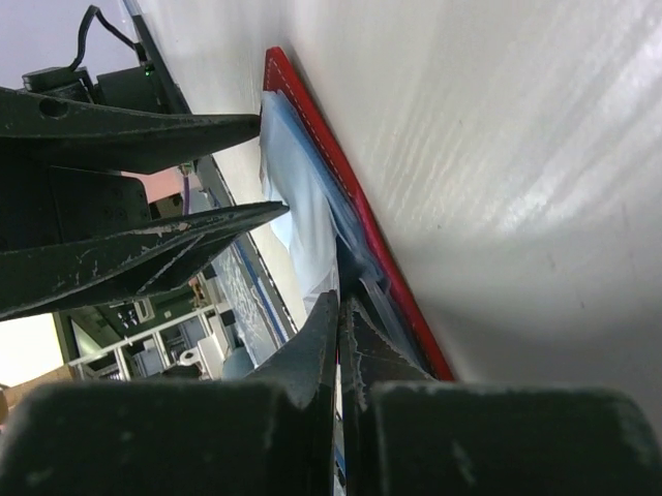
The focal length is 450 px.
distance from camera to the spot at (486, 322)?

10.0 cm.

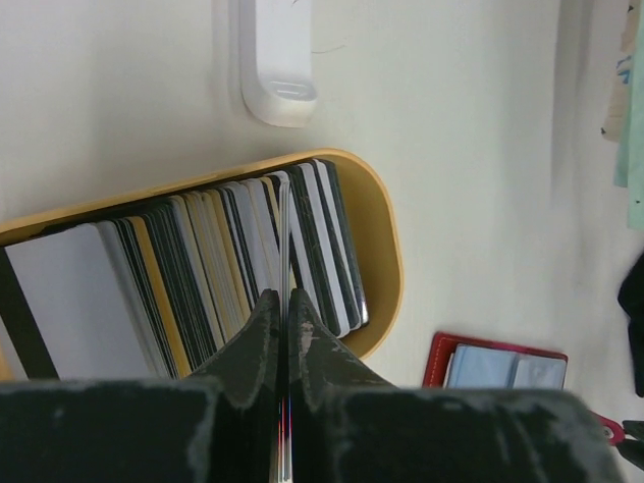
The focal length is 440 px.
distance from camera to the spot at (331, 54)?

23.8 cm.

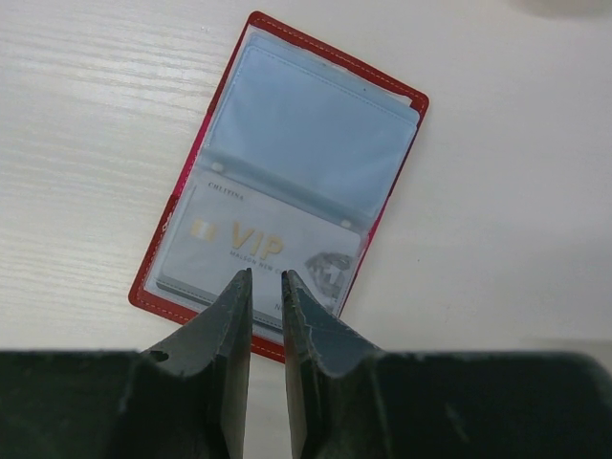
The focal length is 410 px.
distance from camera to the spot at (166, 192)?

20.0 cm.

